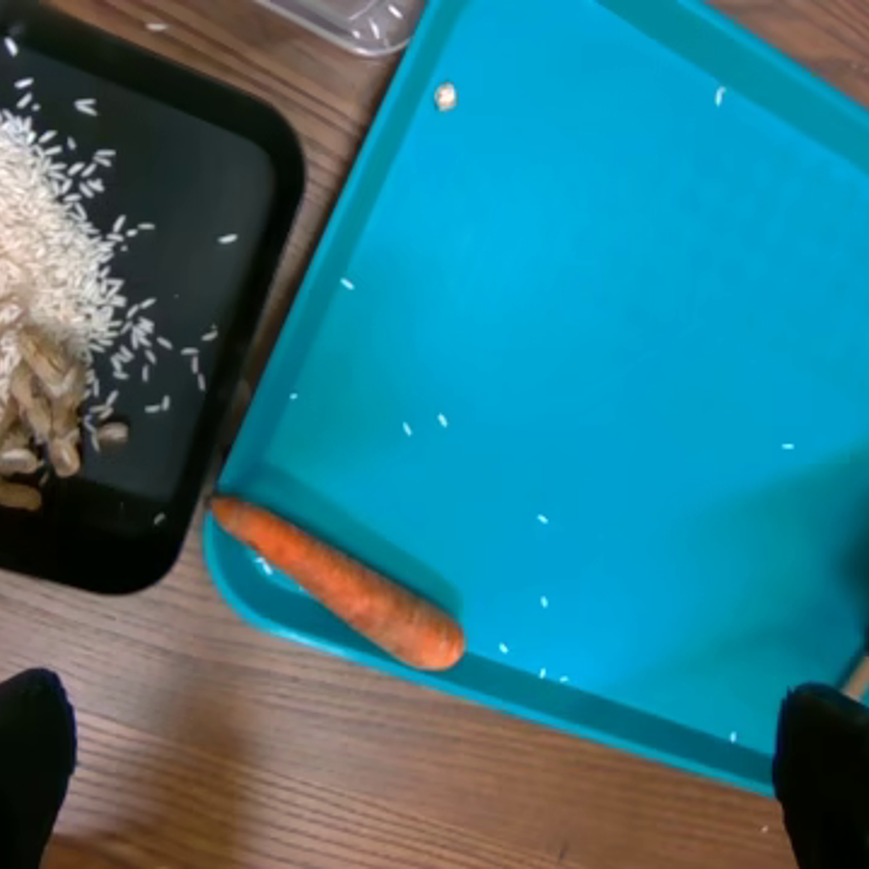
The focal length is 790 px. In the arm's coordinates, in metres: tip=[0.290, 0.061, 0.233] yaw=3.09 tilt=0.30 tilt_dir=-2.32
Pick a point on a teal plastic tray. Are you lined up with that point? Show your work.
Teal plastic tray: at (679, 329)
Spot straight below the gripper: (314, 389)
Gap right in the picture ~ 0.158 m
Gap up in the picture ~ 0.024 m
Picture right, in the arm's axes = (cos(yaw), sin(yaw)) = (cos(3.09), sin(3.09)) = (-0.999, 0.052)
Picture up, in the arm's axes = (-sin(yaw), cos(yaw)) = (-0.052, -0.999)
Move = gap right * picture right + gap up * picture up = 0.158 * (-0.999, 0.052) + 0.024 * (-0.052, -0.999) = (-0.159, -0.016) m
New position = tip + move = (0.290, 0.061) + (-0.159, -0.016) = (0.131, 0.045) m
Length of the move = sqrt((-0.159)**2 + (-0.016)**2) = 0.160 m
Lined up (within 0.02 m)? 0.160 >= 0.02, so no
